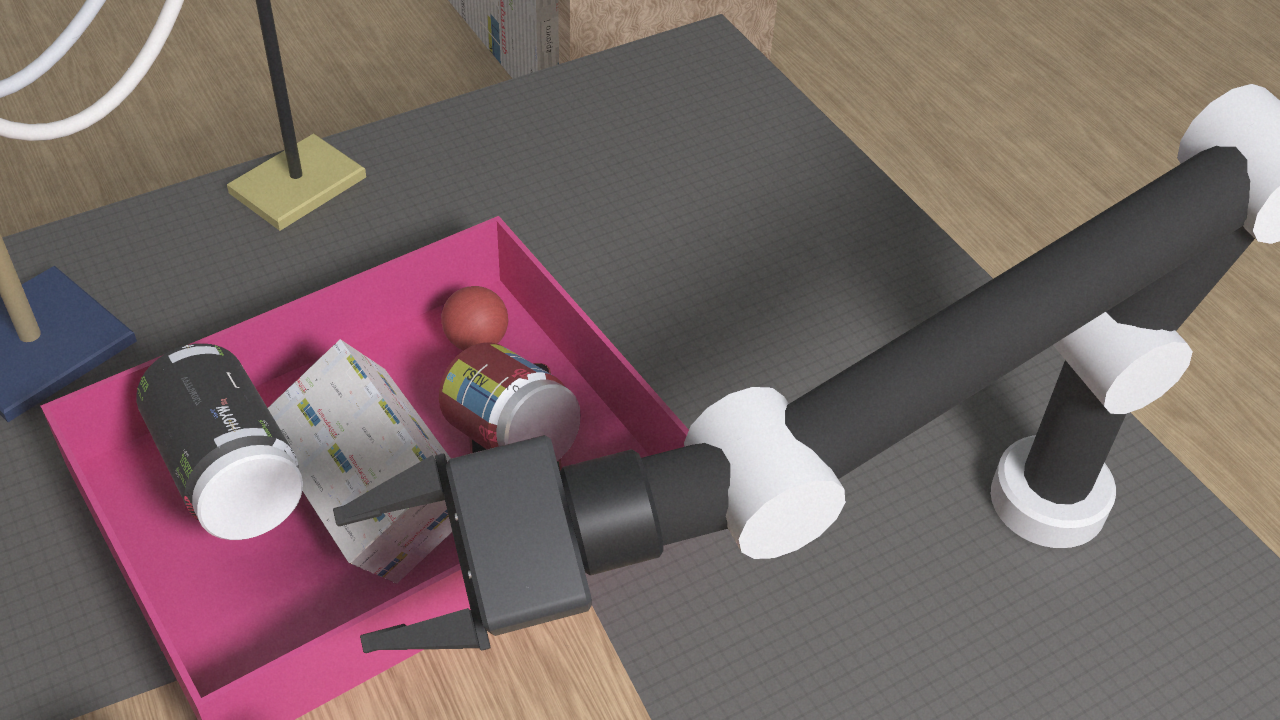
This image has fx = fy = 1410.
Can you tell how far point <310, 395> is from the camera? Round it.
108 cm

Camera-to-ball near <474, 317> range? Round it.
118 cm

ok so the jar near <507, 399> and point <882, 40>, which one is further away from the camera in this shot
Point <882, 40>

